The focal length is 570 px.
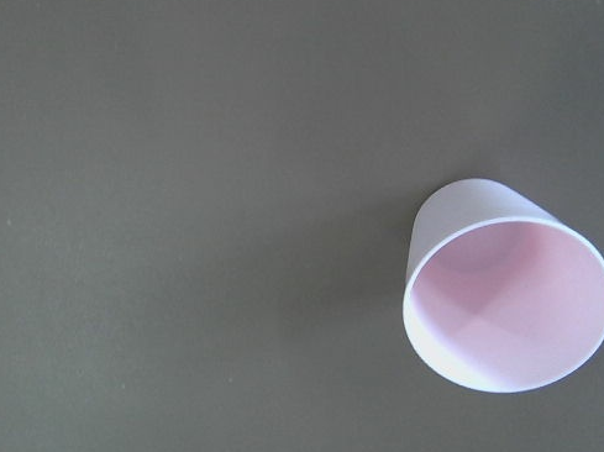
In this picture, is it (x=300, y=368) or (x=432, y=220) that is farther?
(x=300, y=368)

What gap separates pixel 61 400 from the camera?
1.211ft

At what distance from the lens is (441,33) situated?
0.265 m

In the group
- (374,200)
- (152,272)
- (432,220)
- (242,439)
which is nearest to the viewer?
(432,220)

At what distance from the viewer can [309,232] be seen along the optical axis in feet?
1.008

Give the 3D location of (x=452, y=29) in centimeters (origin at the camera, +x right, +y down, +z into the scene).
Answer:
(6.9, -9.0, 26.3)

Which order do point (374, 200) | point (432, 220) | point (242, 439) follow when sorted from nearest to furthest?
point (432, 220), point (374, 200), point (242, 439)

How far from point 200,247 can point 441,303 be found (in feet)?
0.431

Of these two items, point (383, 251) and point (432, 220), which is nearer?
point (432, 220)

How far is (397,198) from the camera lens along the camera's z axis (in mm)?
296

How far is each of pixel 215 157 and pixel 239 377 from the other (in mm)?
137

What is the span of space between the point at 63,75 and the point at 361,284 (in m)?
0.191

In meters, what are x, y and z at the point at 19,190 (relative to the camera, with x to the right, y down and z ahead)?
(-0.158, -0.020, 0.316)

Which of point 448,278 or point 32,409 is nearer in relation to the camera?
point 448,278

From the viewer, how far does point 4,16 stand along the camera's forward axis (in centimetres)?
28.1

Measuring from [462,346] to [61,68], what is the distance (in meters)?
0.237

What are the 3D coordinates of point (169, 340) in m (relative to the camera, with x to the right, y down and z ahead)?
(-0.079, 0.068, 0.343)

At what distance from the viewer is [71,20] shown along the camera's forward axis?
0.279m

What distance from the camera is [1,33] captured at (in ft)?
0.933

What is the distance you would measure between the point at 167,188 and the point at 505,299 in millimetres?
181

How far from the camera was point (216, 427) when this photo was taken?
0.363 m

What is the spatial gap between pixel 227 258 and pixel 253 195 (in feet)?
0.133

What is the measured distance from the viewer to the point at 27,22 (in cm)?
28.1
